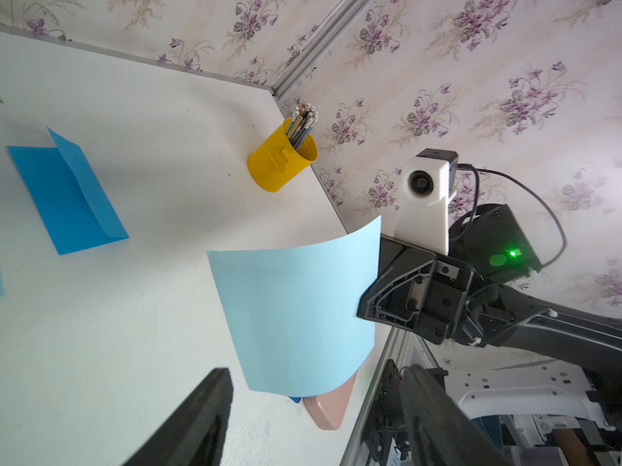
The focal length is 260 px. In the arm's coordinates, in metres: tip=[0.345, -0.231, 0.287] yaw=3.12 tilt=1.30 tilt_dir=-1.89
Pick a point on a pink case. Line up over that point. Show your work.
Pink case: at (327, 406)
Spot straight below the gripper: (99, 432)
Gap right in the picture ≈ 0.285 m
Gap up in the picture ≈ 0.046 m
Picture right, in the arm's axes = (cos(yaw), sin(yaw)) = (cos(3.12), sin(3.12)) = (-1.000, 0.022)
Picture up, in the arm's axes = (-sin(yaw), cos(yaw)) = (-0.022, -1.000)
Move = gap right · picture right + gap up · picture up = 0.285 · (-1.000, 0.022) + 0.046 · (-0.022, -1.000) = (-0.286, -0.040) m
New position = tip + move = (0.345, -0.231) + (-0.286, -0.040) = (0.059, -0.271) m
Distance to move = √((-0.286)² + (-0.040)²) = 0.289 m
Lined up before moving (within 0.02 m)? 0.289 ≥ 0.02, so no
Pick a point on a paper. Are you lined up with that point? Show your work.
Paper: at (76, 211)
Spot straight below the gripper: (99, 432)
Gap right in the picture ≈ -0.112 m
Gap up in the picture ≈ 0.183 m
Picture right, in the arm's axes = (cos(yaw), sin(yaw)) = (cos(3.12), sin(3.12)) = (-1.000, 0.022)
Picture up, in the arm's axes = (-sin(yaw), cos(yaw)) = (-0.022, -1.000)
Move = gap right · picture right + gap up · picture up = -0.112 · (-1.000, 0.022) + 0.183 · (-0.022, -1.000) = (0.108, -0.185) m
New position = tip + move = (0.345, -0.231) + (0.108, -0.185) = (0.453, -0.416) m
Distance to move = √(0.108² + (-0.185)²) = 0.214 m
Lined up (within 0.02 m)? 0.214 ≥ 0.02, so no
